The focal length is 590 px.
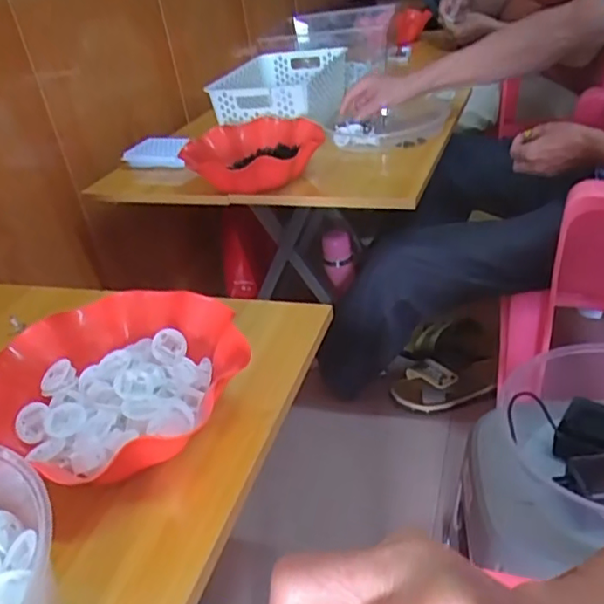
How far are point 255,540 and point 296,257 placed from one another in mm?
539

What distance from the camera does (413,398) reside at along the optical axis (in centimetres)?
116.2

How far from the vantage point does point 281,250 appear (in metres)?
1.20

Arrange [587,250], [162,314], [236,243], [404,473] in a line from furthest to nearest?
[236,243] → [404,473] → [587,250] → [162,314]

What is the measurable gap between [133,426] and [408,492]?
0.70m

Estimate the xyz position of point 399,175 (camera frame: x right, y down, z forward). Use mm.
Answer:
(176, -228, 1064)

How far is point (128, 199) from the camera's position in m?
1.00

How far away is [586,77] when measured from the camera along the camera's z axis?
1.44 metres

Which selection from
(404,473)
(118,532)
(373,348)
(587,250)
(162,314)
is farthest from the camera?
(373,348)

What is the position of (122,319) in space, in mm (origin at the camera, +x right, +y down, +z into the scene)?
(-175, 17, 573)

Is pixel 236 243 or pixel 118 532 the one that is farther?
pixel 236 243

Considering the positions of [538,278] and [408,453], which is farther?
[408,453]

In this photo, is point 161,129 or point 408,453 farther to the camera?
point 161,129

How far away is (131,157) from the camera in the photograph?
1.10m

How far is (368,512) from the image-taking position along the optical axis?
3.345 feet

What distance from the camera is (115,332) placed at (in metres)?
0.57

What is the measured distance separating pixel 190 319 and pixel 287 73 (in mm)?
859

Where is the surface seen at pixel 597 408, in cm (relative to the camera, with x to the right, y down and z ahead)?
(33.2, 12.0, 66.1)

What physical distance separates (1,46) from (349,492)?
946mm

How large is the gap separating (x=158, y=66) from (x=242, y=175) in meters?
0.63

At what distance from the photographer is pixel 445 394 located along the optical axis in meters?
1.14

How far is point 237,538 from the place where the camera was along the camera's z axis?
946 millimetres

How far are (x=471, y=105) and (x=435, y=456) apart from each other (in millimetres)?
824
